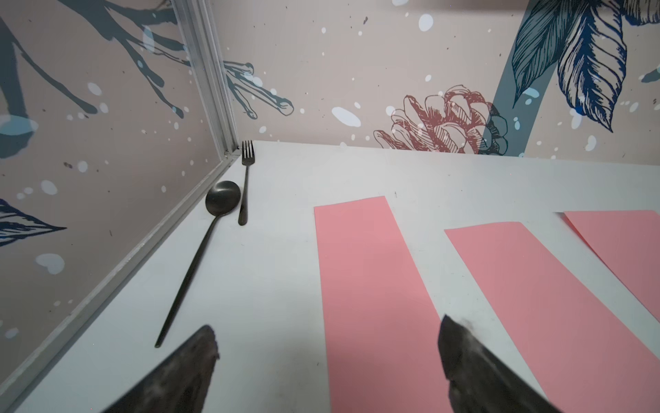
<question>Are the jaws nearer the black spoon or the pink paper at pixel (592, 364)? Use a full sentence.</question>
<answer>Between the black spoon and the pink paper at pixel (592, 364), the closer to the fingers is the pink paper.</answer>
